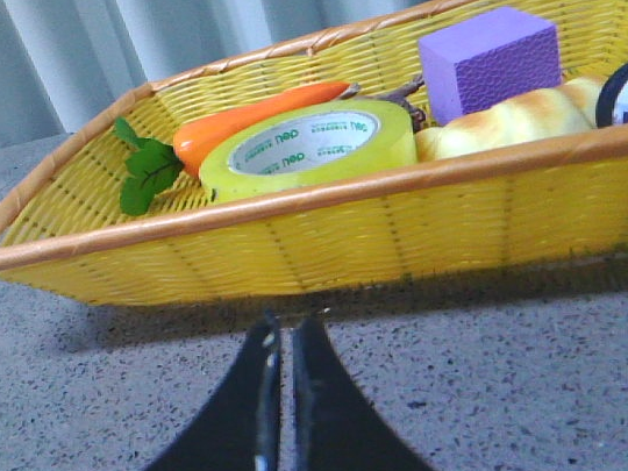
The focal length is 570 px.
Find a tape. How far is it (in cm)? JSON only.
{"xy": [337, 140], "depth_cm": 33.1}
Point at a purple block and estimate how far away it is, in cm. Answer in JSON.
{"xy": [496, 56], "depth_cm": 31.7}
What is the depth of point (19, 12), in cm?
66.8
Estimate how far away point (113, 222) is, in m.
0.368
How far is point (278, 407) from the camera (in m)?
0.080
